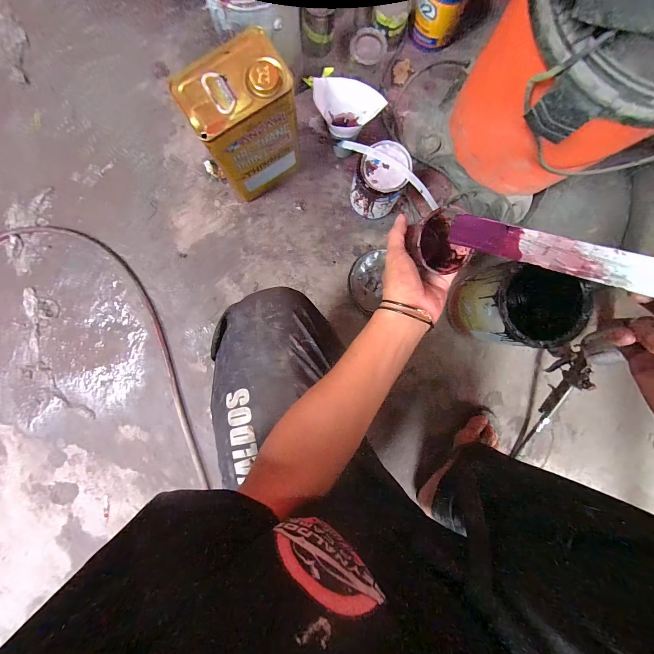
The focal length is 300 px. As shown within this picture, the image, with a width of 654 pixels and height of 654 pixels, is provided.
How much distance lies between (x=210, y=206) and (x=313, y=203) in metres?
0.230

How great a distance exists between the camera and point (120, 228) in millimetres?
641

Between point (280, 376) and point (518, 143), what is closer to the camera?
point (280, 376)

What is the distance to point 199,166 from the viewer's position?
647 millimetres

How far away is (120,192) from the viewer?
63.3 centimetres

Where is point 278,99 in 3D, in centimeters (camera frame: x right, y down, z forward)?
(-7.1, -33.6, 43.6)

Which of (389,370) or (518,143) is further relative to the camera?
(518,143)

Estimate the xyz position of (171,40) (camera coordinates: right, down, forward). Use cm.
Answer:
(-32.6, -60.1, 62.1)

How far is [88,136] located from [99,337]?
42.5cm

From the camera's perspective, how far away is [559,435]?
69.0cm

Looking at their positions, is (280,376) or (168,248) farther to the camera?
(168,248)

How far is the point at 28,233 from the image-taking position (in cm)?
62.2

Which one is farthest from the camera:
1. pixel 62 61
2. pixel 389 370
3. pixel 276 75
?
pixel 62 61

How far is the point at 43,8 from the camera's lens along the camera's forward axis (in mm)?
578

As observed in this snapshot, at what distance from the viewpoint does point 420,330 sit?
0.345m

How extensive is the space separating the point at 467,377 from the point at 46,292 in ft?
3.139

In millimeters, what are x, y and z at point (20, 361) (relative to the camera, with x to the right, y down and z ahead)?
(-659, 74, 636)

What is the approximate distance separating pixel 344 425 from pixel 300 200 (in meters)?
0.536

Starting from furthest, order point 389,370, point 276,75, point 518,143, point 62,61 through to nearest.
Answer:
1. point 62,61
2. point 518,143
3. point 276,75
4. point 389,370

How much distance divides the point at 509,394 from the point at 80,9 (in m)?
1.212

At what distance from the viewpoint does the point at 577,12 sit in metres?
0.312

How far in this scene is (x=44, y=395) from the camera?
25.29 inches

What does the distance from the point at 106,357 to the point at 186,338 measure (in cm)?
17.9
